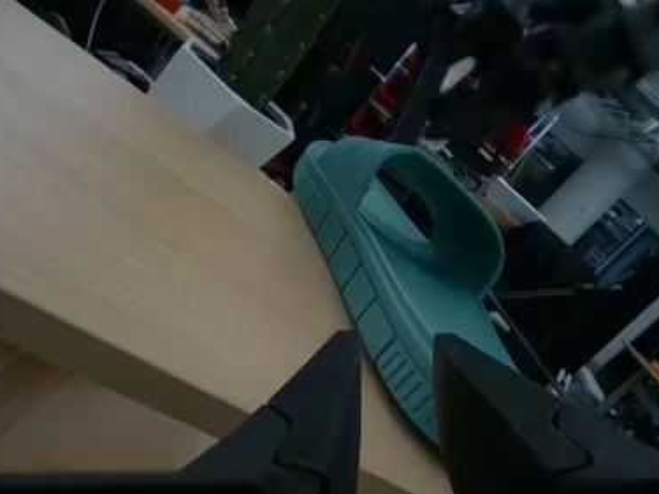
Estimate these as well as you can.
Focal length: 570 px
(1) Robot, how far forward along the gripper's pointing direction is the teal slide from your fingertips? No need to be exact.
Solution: About 139 mm along the axis.
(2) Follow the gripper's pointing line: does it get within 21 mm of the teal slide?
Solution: Nope
